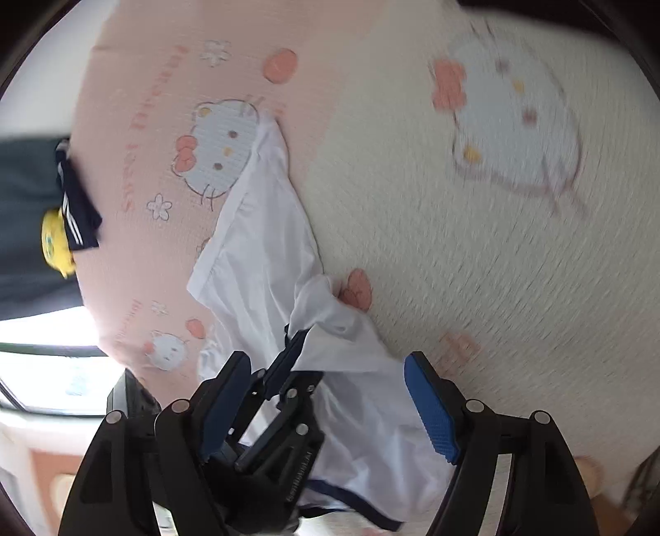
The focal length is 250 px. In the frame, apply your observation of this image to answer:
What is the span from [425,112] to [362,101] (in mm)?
69

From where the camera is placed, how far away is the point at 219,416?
0.08m

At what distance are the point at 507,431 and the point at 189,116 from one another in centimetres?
55.5

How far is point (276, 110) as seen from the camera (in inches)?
11.65

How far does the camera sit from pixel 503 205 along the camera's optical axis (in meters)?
0.10

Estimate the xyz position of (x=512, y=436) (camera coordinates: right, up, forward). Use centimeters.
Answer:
(6.2, -5.2, 5.8)

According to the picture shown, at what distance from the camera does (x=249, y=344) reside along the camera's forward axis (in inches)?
12.54

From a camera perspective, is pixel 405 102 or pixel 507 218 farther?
pixel 405 102

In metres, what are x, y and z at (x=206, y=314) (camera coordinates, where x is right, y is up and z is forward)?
(-0.280, -0.070, 0.531)

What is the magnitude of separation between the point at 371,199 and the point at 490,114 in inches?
3.96

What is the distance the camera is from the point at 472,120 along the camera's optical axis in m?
0.10

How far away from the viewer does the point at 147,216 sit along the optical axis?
0.41m

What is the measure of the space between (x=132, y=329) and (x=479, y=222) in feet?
2.50

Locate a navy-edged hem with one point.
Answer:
(351, 501)

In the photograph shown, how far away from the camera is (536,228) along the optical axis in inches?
3.36

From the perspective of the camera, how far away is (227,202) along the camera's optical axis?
0.37 metres

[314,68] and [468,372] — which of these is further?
[314,68]
